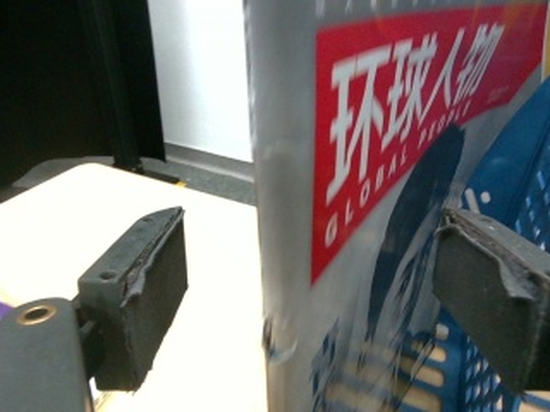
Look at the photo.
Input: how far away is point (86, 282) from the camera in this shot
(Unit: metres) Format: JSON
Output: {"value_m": 0.065}
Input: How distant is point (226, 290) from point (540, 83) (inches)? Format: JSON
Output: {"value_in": 11.8}
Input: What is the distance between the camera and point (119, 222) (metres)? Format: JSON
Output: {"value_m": 0.468}
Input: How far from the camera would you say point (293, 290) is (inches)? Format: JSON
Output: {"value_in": 2.9}
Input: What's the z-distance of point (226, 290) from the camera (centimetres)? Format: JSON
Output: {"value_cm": 37.1}
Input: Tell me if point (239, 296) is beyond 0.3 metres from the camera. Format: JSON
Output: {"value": true}
